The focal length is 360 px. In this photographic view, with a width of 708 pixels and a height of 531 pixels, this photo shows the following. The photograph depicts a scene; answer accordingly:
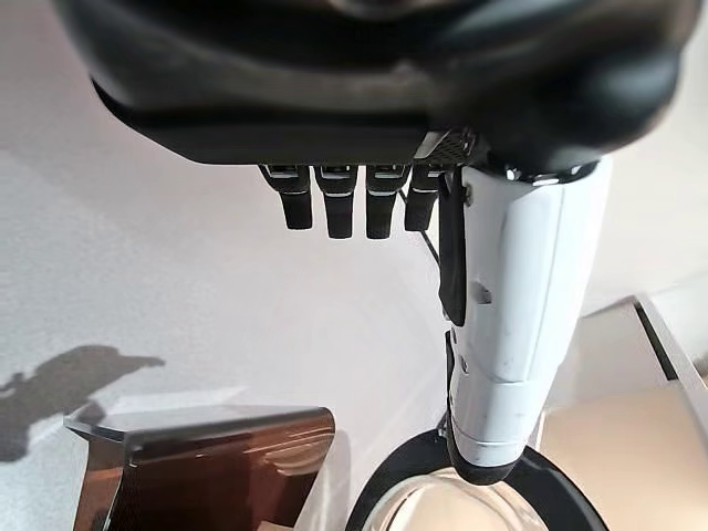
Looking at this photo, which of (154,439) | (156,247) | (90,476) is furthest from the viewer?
(156,247)

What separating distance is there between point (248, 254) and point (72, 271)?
1.274ft

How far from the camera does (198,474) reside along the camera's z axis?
1.275 feet

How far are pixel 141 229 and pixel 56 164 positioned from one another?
0.200 meters

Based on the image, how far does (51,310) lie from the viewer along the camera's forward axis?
2.090 ft

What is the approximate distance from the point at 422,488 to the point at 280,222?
0.848m

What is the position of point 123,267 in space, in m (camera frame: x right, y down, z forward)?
(-0.508, 0.015, 0.748)

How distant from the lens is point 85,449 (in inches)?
23.38

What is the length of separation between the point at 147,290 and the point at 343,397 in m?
0.579

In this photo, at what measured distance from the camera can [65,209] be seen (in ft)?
2.350

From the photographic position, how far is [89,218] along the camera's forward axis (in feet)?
2.425

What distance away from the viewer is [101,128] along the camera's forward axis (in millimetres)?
833

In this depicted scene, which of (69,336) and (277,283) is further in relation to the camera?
(277,283)

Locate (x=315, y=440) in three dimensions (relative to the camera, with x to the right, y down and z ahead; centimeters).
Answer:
(-6.8, 25.9, 50.6)

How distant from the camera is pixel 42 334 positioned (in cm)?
61.6

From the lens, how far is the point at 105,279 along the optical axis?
71.6 cm

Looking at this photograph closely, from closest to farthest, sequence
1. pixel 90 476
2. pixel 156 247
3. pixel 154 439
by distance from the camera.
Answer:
pixel 154 439 < pixel 90 476 < pixel 156 247

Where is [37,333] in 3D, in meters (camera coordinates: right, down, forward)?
(-0.567, 0.128, 0.611)

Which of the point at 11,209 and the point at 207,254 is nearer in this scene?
the point at 11,209

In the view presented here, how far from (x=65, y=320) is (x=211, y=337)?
10.61 inches

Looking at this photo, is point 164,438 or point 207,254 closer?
point 164,438

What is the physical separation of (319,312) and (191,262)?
390mm

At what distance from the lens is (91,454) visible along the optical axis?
0.588m
